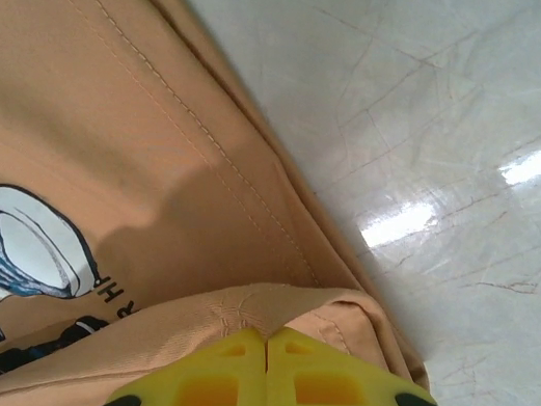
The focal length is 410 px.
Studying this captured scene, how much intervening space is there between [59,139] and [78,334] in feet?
0.269

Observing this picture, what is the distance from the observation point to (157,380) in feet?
0.223

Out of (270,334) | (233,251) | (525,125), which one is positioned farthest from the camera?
(233,251)

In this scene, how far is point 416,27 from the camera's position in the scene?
9.8cm

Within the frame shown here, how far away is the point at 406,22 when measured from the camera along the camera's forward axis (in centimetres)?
9.7

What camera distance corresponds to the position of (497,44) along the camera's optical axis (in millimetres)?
97

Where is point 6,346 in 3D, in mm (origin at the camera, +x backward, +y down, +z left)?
(-171, 62, 113)

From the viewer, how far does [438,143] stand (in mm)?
111

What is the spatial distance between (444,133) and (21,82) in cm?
12.4

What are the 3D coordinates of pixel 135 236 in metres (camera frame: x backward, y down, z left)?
(-0.138, 0.011, 0.046)

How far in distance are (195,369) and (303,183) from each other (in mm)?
65

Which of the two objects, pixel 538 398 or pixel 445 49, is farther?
pixel 538 398

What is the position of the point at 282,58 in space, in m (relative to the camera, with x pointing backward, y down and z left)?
(-0.105, -0.038, -0.003)

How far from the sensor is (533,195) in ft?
0.375

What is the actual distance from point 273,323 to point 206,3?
79 mm

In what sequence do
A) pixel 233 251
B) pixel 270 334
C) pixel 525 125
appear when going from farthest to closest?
pixel 233 251, pixel 525 125, pixel 270 334

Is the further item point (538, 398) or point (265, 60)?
point (538, 398)

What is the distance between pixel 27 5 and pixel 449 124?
12.0 centimetres

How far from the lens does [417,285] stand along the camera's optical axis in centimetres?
13.4

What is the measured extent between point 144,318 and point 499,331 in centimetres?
11.9

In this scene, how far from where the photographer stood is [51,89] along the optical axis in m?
0.120

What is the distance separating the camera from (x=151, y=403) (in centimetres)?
6.2
